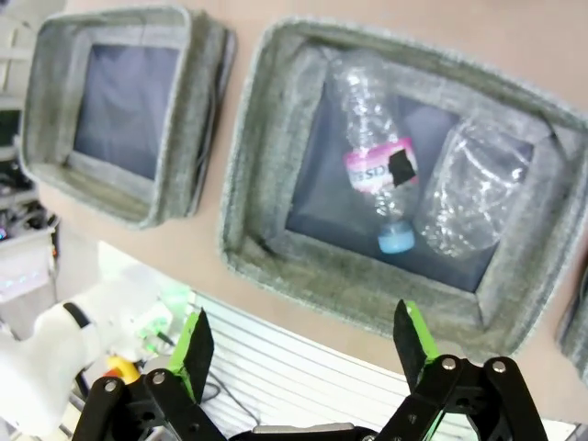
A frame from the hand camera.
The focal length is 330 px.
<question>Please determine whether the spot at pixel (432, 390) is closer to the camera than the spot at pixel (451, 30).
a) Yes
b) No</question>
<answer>a</answer>
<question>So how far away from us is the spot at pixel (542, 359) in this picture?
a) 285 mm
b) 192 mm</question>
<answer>a</answer>
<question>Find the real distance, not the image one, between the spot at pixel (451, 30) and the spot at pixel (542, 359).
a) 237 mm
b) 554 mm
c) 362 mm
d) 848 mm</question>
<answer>c</answer>
